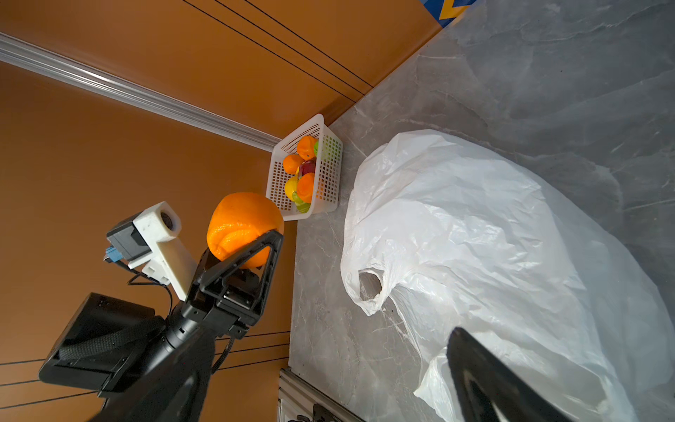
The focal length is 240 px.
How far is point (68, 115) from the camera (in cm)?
59.3
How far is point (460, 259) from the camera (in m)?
0.247
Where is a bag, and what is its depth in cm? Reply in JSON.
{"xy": [475, 237], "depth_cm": 23.3}
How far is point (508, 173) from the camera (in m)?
0.235
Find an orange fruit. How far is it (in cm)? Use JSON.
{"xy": [241, 219], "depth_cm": 22.4}
